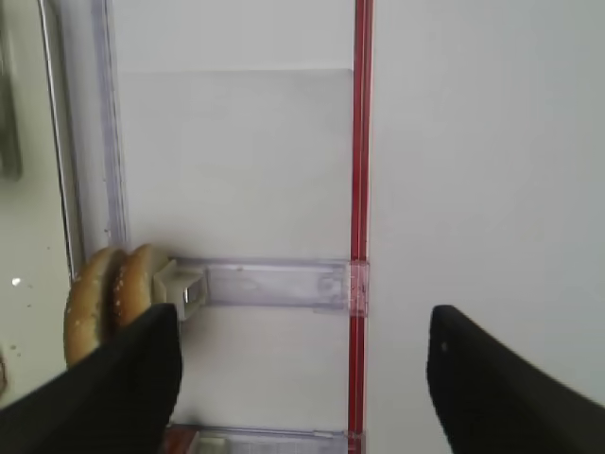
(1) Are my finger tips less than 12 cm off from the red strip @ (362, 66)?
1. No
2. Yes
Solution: 1
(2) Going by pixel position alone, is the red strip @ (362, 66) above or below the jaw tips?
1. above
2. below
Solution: 1
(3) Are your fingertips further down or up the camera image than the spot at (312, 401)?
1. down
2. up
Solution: 2
